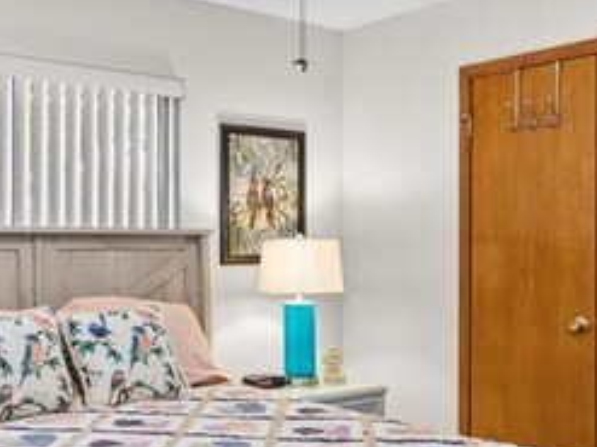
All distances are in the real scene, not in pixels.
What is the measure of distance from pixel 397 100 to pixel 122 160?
1572 millimetres

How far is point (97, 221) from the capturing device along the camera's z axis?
3.86m

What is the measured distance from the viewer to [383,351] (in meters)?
4.69

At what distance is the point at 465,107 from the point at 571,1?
0.70 m

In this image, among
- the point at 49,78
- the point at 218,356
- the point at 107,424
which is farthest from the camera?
the point at 218,356

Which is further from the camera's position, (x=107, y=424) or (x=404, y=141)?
(x=404, y=141)

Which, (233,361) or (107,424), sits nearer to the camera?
(107,424)

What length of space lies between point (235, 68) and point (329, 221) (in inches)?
41.5

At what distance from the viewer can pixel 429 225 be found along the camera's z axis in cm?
447

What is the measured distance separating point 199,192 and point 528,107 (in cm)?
162

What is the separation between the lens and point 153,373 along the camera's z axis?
10.4ft

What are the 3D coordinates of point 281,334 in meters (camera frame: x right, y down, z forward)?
(-0.10, 0.61, 4.61)

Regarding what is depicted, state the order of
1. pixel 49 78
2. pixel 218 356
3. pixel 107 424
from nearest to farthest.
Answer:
pixel 107 424
pixel 49 78
pixel 218 356

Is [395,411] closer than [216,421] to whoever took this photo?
No

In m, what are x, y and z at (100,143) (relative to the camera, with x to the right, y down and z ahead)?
(-0.93, -0.37, 3.89)

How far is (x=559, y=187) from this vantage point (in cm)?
393

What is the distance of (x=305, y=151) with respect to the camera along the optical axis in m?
4.76

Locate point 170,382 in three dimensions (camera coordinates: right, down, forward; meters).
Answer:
(-0.49, 0.61, 3.21)

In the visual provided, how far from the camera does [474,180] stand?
4271mm

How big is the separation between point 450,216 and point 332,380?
3.36 feet

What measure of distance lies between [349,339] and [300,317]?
759mm

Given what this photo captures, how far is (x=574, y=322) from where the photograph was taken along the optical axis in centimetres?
385

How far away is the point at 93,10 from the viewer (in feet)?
12.7
